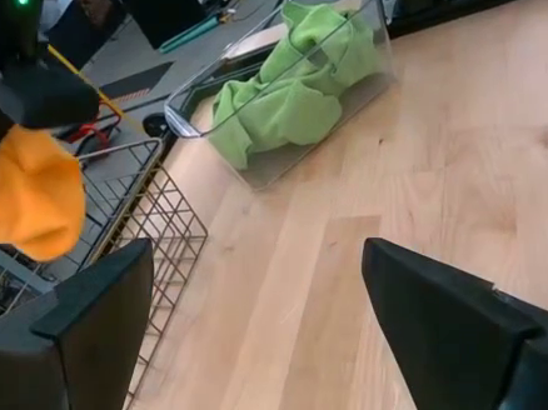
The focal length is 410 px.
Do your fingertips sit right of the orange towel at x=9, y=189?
yes
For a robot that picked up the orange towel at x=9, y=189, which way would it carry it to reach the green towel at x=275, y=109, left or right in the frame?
right
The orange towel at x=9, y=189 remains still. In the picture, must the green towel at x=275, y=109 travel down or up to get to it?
down
